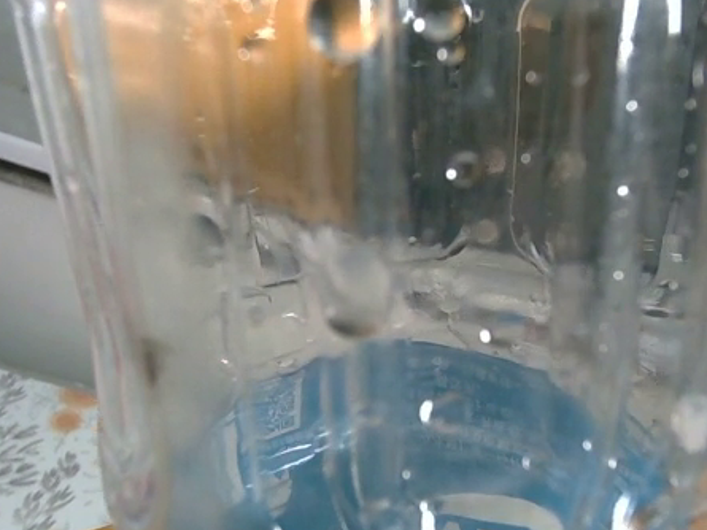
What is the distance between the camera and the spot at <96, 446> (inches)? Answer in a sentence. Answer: The depth is 24.3 inches.
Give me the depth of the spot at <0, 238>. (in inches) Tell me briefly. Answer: Approximately 29.5 inches.
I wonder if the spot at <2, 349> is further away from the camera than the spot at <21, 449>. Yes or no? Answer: Yes
